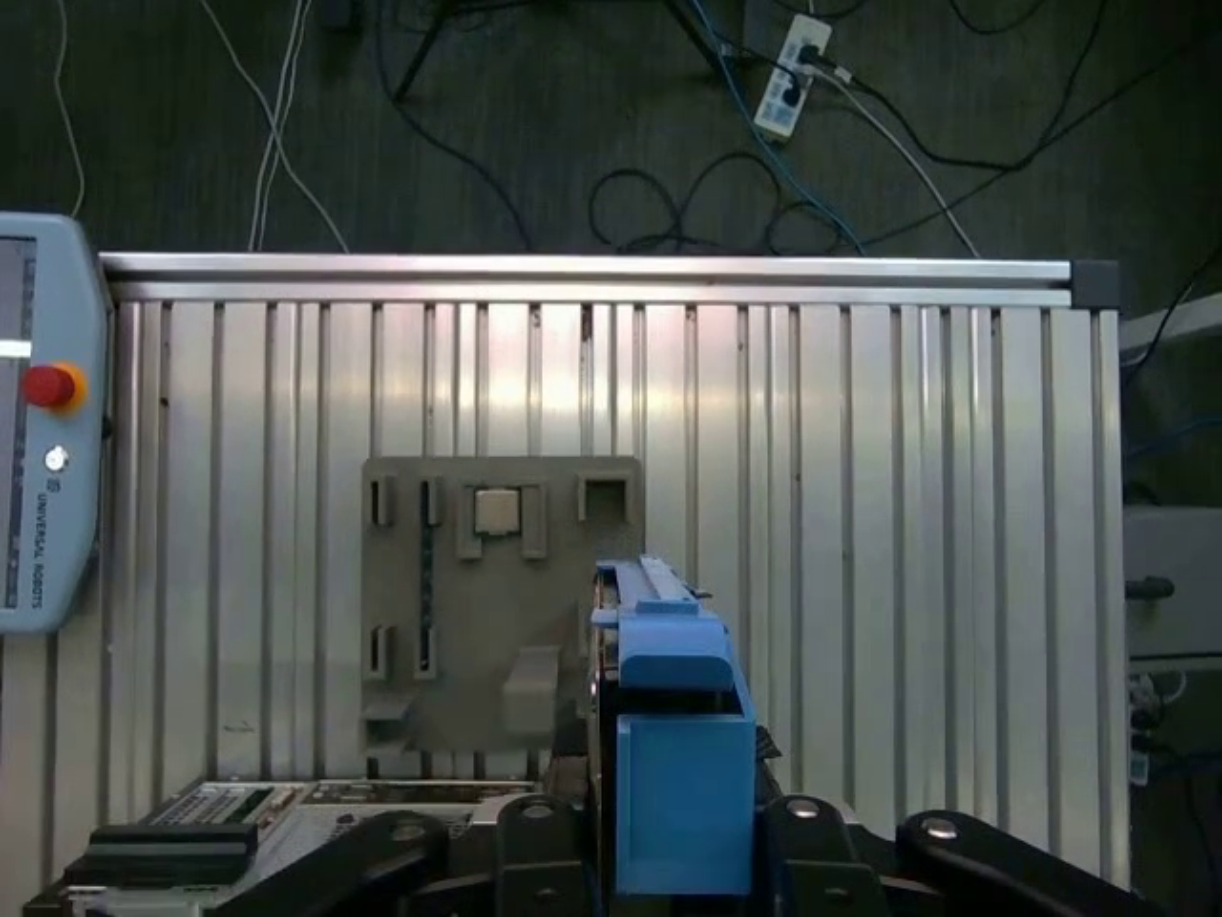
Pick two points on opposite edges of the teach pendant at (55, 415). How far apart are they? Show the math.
Real size ~ 29.5 cm
Opposite edges: (55, 214), (55, 631)
Size in pixels = 631 - 214 = 417 px
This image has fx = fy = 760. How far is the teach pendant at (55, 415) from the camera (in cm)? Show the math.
Depth = focal length * real size / size in pixels = 760 * 29.5 / 417 = 53.8 cm
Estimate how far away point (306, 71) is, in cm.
143.0
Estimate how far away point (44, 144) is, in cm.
142.4
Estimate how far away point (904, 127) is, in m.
1.456
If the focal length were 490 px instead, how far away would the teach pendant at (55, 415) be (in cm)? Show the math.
Depth = focal length * real size / size in pixels = 490 * 29.5 / 417 = 34.7 cm
